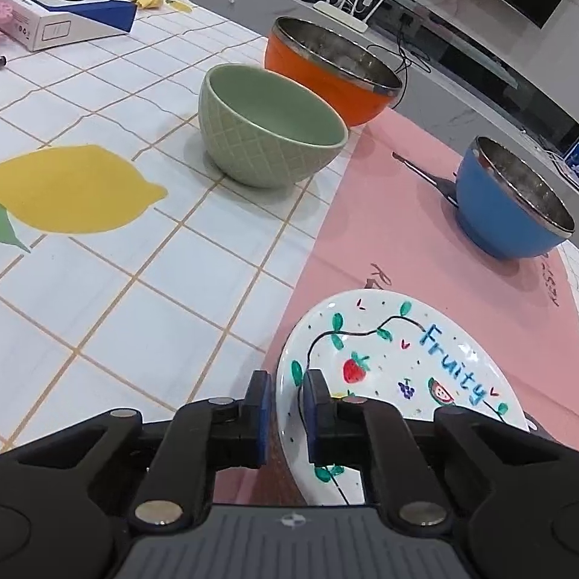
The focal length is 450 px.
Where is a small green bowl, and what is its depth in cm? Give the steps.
Position in the image: (245, 142)
Opposite edges: (199, 98), (328, 162)
Apparent size = √((328 - 199)² + (162 - 98)²) = 144 px
Actual size ≈ 8.3 cm
Depth = focal length · actual size / apparent size = 450 · 8.3 / 144 = 25.9 cm
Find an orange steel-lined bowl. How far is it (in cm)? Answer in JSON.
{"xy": [305, 52], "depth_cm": 31.5}
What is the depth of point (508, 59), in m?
1.407
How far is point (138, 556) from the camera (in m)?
0.050
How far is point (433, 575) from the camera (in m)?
0.047
